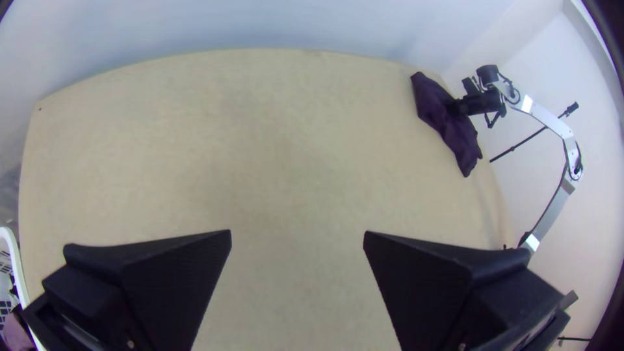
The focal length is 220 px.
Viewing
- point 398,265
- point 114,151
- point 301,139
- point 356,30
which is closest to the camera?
point 398,265

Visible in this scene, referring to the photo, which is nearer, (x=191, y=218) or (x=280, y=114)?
(x=191, y=218)

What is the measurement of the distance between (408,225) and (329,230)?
153 mm

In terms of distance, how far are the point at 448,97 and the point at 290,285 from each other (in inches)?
25.94

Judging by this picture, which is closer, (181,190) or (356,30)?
(181,190)

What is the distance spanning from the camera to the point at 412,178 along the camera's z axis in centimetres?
38.1

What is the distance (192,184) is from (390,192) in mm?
297

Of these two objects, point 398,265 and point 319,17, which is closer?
point 398,265

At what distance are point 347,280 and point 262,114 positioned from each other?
259mm

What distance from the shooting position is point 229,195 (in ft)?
0.84

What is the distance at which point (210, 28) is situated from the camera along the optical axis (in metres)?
0.32

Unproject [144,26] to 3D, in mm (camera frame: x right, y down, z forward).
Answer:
(-251, -255, 241)

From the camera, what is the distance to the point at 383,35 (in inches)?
20.01

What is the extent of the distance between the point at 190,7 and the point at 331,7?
11.33 inches

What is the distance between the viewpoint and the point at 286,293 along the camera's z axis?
23.5 centimetres

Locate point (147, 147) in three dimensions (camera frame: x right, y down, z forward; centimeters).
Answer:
(-19.0, -4.2, 24.0)

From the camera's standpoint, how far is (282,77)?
364 millimetres

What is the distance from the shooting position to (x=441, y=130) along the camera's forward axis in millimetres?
489

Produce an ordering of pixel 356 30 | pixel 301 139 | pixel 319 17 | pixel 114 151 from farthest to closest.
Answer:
pixel 356 30
pixel 319 17
pixel 301 139
pixel 114 151

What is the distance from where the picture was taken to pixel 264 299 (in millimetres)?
224

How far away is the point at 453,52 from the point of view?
708 mm

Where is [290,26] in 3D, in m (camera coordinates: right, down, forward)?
(-0.011, -0.324, 0.395)

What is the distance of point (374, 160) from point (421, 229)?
0.15m
